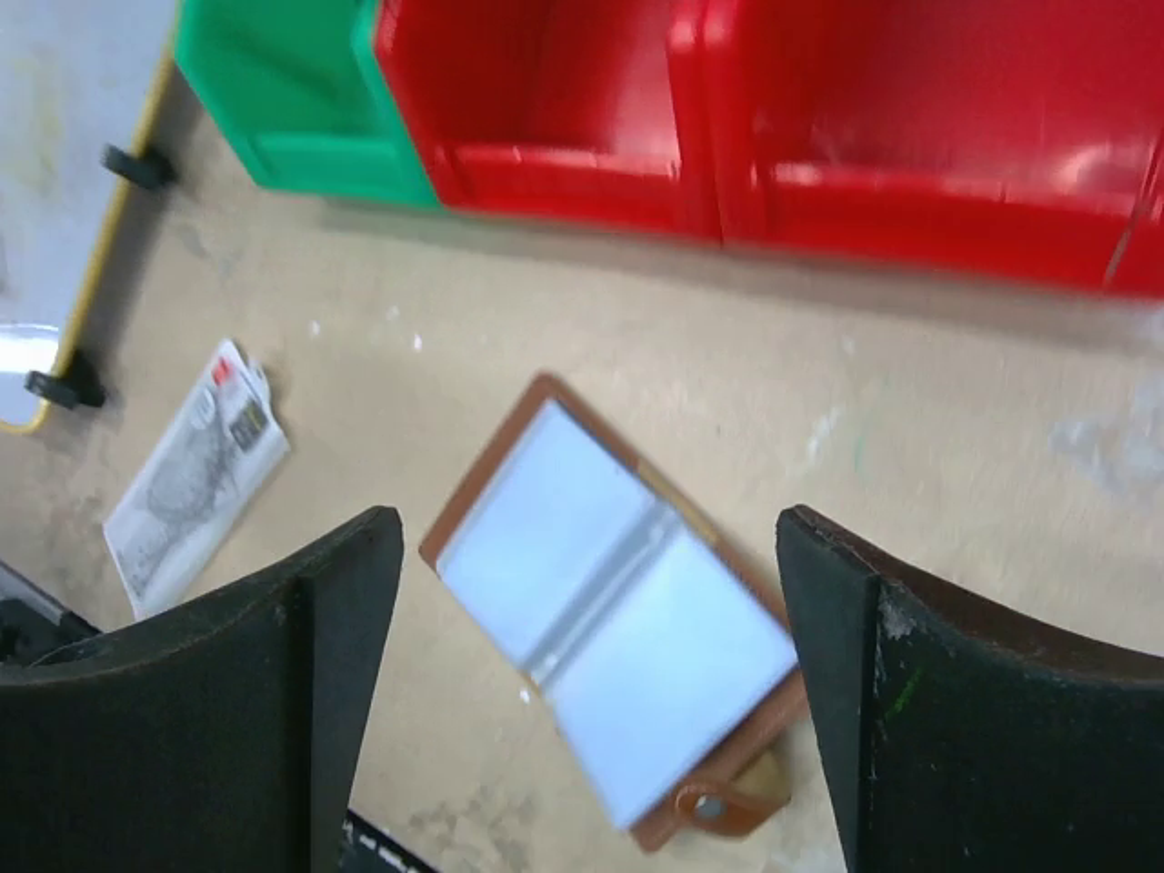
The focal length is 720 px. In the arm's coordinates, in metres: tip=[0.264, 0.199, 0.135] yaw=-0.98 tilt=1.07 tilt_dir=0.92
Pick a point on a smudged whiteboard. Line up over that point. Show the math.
Smudged whiteboard: pixel (82, 64)
Going straight down, the gripper lands at: (763, 514)
Gap right in the image ≈ -0.359 m
Gap up in the image ≈ 0.251 m
Image right, in the arm's axes = (cos(yaw), sin(yaw)) = (cos(-0.98), sin(-0.98)) = (0.557, -0.830)
Image up, in the arm's axes = (-sin(yaw), cos(yaw)) = (0.830, 0.557)
Move = gap right · image right + gap up · image up = -0.359 · (0.557, -0.830) + 0.251 · (0.830, 0.557) = (0.008, 0.438) m
New position = tip + move = (0.264, 0.199) + (0.008, 0.438) = (0.272, 0.637) m
Distance to move = √(0.008² + 0.438²) = 0.438 m
Lined up already (within 0.02 m)? 0.438 ≥ 0.02, so no
